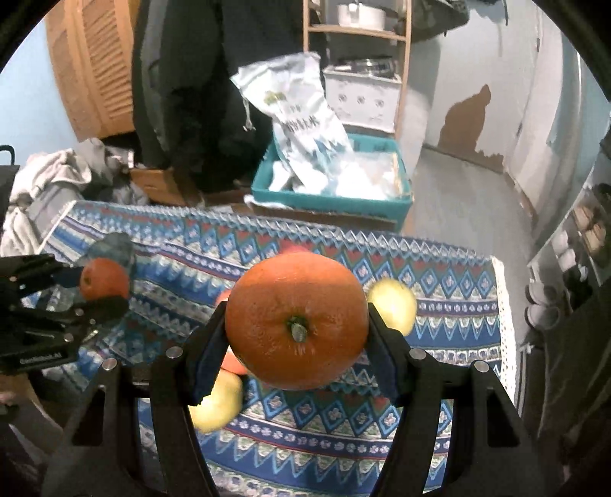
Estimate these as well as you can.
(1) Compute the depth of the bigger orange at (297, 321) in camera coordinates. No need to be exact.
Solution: Approx. 3 inches
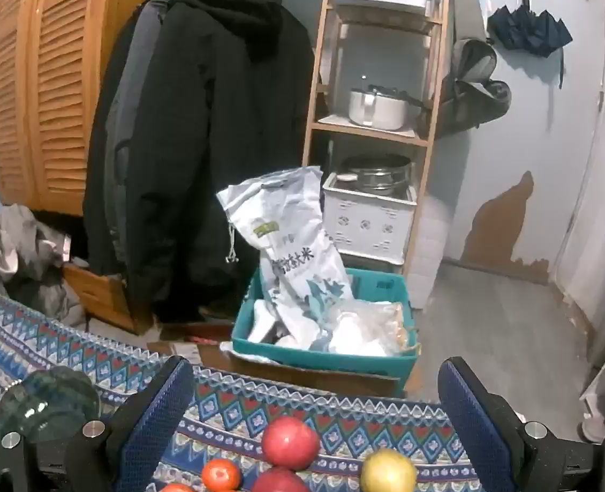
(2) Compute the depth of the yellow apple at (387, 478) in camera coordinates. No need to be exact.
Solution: Approx. 12 inches
